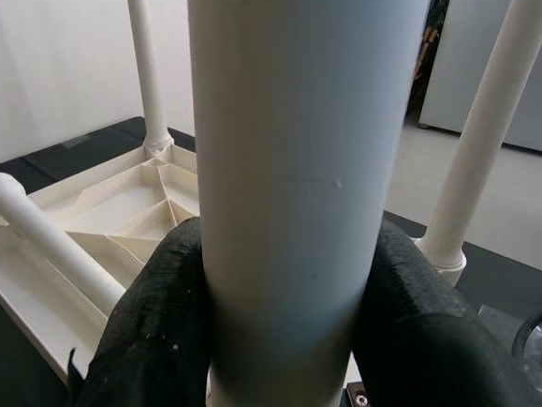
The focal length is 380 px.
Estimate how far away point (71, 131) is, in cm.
79.6
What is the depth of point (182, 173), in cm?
62.4
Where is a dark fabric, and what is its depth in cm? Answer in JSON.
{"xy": [420, 331], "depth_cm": 5.6}
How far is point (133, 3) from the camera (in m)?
0.550
